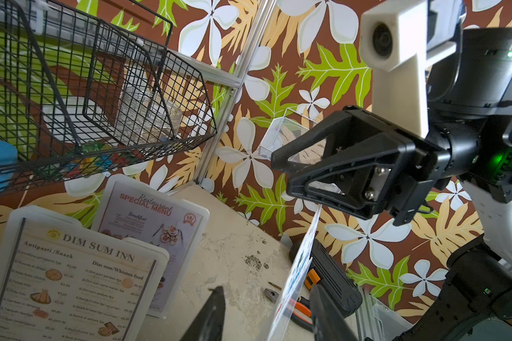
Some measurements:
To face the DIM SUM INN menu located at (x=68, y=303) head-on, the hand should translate 25.0 centimetres to the left and 15.3 centimetres down.
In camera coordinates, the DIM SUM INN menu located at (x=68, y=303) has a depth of 25.2 centimetres.
